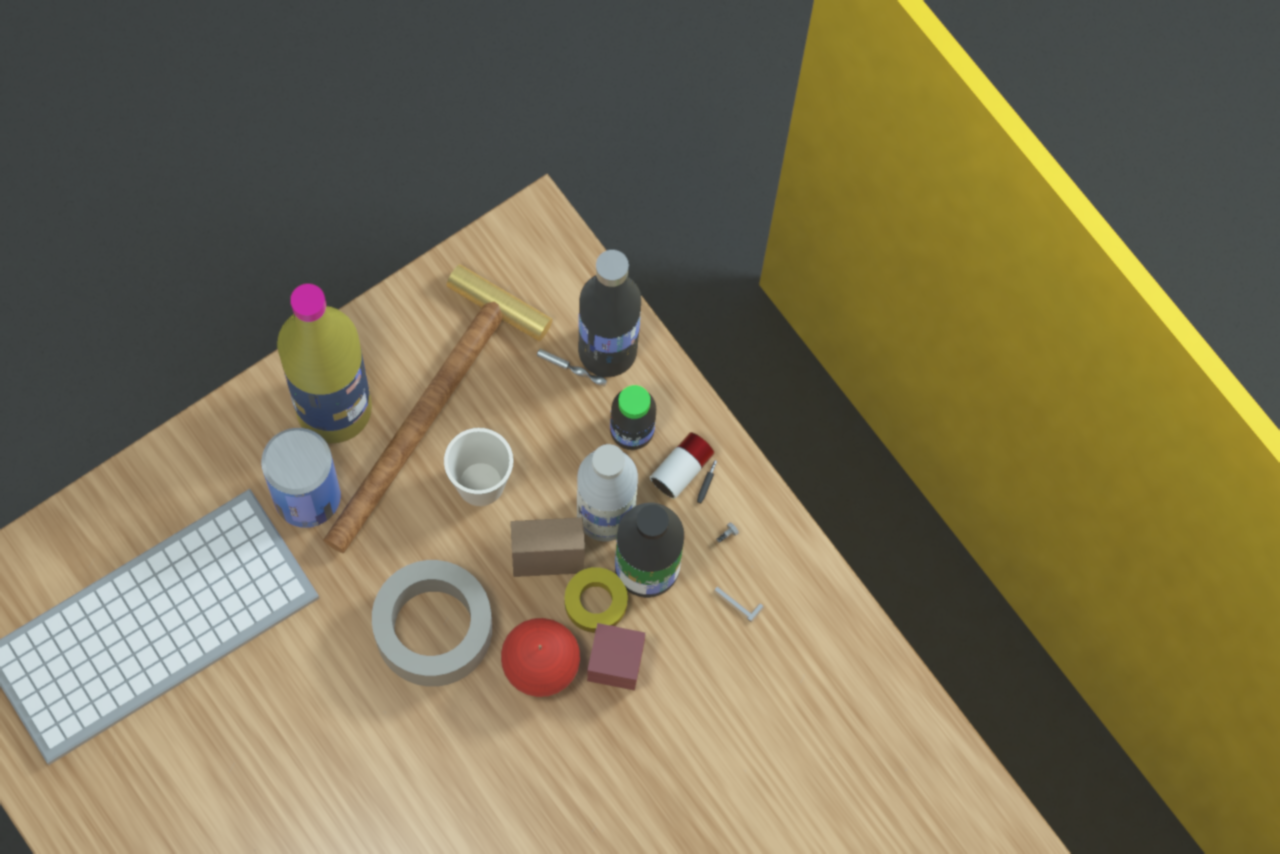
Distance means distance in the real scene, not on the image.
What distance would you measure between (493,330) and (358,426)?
0.167 meters

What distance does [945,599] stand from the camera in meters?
3.590

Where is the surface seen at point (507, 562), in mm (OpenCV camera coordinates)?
(-130, 133, 2688)

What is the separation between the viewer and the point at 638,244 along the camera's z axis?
147.00 inches

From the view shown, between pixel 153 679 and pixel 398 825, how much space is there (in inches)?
10.79

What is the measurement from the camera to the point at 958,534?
3605 millimetres

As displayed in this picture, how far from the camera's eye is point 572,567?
2.662 metres

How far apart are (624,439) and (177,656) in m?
0.482

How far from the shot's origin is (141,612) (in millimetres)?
2644

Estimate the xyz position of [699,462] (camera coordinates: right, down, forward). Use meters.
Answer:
(0.059, 0.035, 2.697)

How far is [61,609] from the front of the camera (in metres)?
2.646

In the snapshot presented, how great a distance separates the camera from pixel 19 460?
3613 mm

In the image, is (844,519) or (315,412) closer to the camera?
(315,412)

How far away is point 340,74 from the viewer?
3800mm

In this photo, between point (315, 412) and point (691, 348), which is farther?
point (691, 348)

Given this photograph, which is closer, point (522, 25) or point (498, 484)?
point (498, 484)

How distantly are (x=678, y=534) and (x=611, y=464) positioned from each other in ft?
0.322
